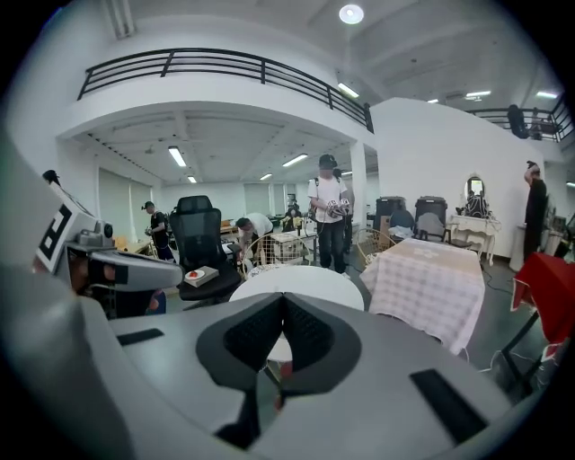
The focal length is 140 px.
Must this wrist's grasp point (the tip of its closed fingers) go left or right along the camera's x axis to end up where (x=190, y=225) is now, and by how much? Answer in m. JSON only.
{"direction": "left", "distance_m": 0.935}

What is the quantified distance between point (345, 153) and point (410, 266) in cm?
433.8

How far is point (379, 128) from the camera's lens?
2.68 meters

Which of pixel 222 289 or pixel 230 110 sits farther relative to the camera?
pixel 230 110

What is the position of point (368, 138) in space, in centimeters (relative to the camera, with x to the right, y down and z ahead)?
(203.9, -224.8, 272.1)

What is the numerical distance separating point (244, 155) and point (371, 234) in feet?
13.88

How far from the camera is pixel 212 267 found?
4.048 feet

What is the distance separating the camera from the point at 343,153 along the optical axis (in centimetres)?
384.0

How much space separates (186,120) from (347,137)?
3026 millimetres

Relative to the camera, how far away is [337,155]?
412.3 cm

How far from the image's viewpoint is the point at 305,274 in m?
0.63

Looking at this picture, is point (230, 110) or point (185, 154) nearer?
point (230, 110)

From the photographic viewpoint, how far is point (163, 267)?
0.371ft

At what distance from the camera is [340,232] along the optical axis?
69.76 inches

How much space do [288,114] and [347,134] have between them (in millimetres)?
1378

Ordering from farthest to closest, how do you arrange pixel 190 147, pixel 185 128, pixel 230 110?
pixel 190 147, pixel 185 128, pixel 230 110

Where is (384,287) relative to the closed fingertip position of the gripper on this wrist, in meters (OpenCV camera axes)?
(0.608, 0.308, 0.583)

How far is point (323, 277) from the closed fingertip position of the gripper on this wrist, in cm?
53.7

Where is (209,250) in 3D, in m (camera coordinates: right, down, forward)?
(-0.782, 0.215, 1.267)

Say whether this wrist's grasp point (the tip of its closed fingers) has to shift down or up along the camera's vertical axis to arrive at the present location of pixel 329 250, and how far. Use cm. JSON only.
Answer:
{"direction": "down", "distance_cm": 24.4}

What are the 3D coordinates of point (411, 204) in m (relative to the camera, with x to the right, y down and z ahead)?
(2.802, -0.553, 2.392)

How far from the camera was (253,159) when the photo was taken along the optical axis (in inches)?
164.21

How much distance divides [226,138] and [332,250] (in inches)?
124.78

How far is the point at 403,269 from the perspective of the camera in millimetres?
598

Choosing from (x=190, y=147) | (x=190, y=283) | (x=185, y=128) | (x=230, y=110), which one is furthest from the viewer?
(x=190, y=147)

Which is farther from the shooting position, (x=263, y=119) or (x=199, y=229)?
(x=263, y=119)

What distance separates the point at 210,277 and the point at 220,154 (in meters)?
3.69
